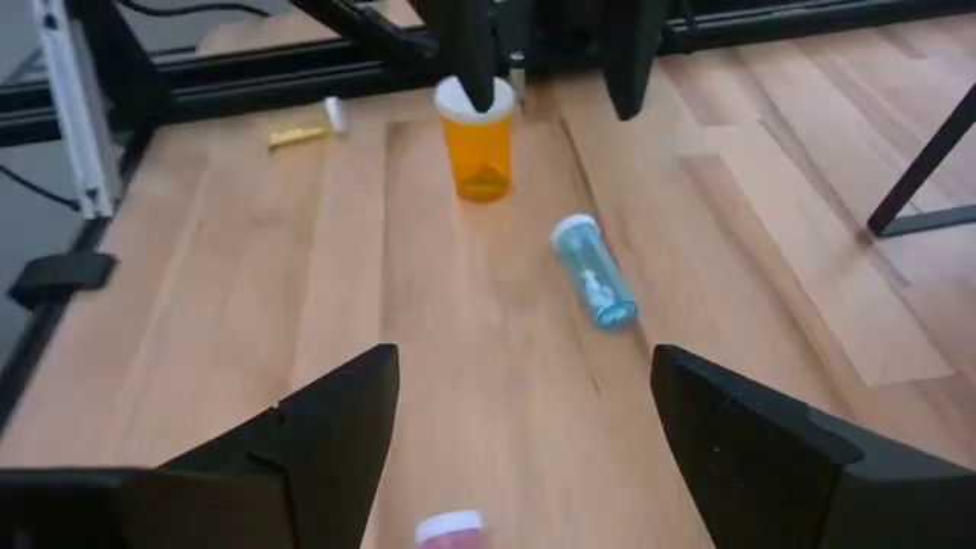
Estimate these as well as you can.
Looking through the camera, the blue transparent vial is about 275 mm away.
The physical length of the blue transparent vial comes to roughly 66 mm.
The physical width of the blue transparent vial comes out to 25 mm.
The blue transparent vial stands 24 mm high.
